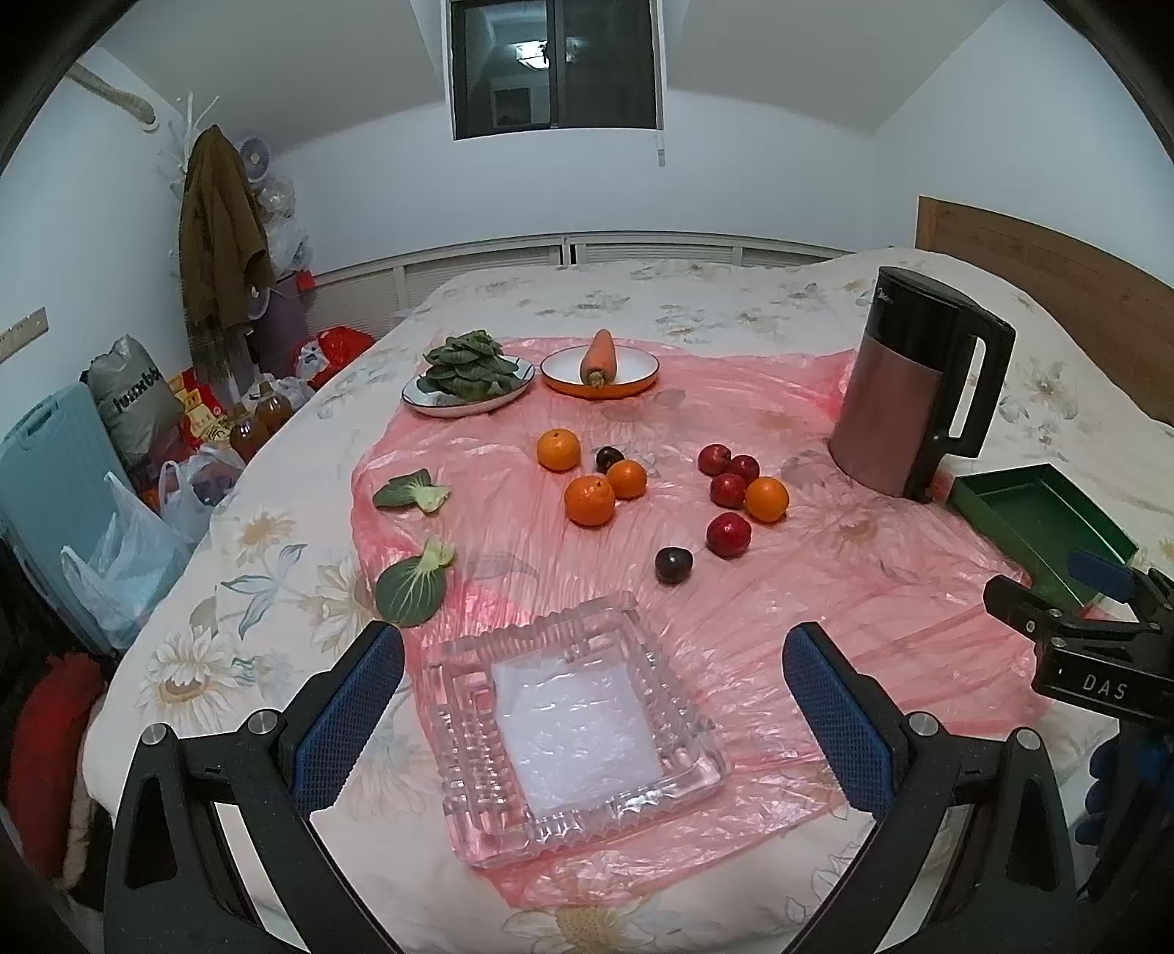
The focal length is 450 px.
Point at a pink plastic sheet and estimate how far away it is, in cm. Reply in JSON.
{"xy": [890, 574], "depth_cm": 30.9}
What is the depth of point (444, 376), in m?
0.54
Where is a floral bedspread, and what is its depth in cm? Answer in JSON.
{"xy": [271, 601], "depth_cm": 31.1}
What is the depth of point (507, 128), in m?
1.50
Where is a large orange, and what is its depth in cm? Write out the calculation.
Pixel: (588, 498)
Endpoints: (564, 500), (615, 500)
Size in the image = 615 - 564 = 51 px
Actual size ≈ 4.3 cm
Depth = focal length * actual size / size in the image = 450 * 4.3 / 51 = 37.9 cm
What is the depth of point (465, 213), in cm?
170.0
